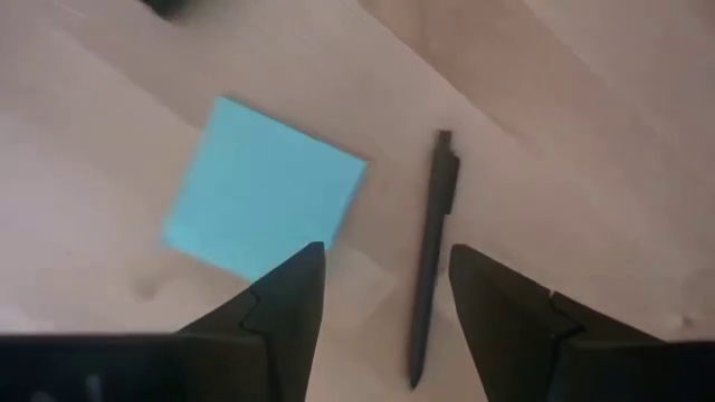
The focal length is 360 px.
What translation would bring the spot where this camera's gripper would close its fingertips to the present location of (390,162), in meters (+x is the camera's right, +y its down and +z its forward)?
(0.006, -0.037, 0.070)

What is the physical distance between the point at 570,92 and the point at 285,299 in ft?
0.56

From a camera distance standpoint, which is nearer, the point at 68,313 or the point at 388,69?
the point at 388,69

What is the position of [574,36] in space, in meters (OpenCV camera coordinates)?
(0.101, -0.076, 0.166)

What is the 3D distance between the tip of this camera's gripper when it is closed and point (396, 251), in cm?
8.1

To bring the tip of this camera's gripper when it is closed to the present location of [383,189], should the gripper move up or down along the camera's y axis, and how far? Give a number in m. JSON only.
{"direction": "up", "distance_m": 0.024}

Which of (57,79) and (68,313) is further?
(68,313)

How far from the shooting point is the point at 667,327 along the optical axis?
200 mm

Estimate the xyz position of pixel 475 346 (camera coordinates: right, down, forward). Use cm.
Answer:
(2.9, 3.6, 8.9)

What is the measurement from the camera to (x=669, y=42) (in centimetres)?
16.7

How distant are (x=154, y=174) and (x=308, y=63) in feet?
0.31

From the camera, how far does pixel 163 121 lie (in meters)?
0.17

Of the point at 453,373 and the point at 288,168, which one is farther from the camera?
the point at 453,373

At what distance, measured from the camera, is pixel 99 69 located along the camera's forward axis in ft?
0.55

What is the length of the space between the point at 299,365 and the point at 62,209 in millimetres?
180

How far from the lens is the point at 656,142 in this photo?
17.7cm

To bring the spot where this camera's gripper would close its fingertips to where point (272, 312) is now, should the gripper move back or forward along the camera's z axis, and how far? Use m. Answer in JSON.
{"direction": "back", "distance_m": 0.047}

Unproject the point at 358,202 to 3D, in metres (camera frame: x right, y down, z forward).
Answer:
(0.001, 0.001, 0.183)

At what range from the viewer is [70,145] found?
0.18 m

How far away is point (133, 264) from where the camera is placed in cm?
19.0

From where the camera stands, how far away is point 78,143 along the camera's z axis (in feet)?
0.58

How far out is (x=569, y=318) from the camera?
60 mm

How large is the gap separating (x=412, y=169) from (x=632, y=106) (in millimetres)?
110

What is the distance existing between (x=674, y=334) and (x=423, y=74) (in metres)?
0.20

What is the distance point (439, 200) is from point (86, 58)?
180 millimetres
